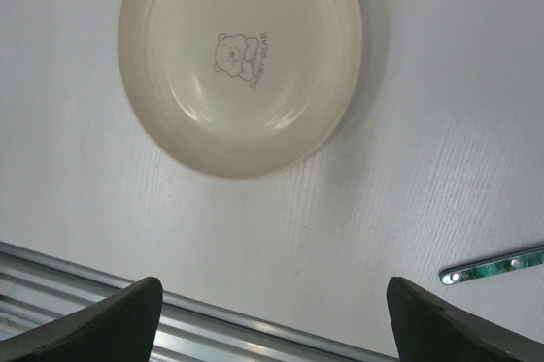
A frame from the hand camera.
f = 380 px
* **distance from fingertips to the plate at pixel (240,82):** 22.3 centimetres.
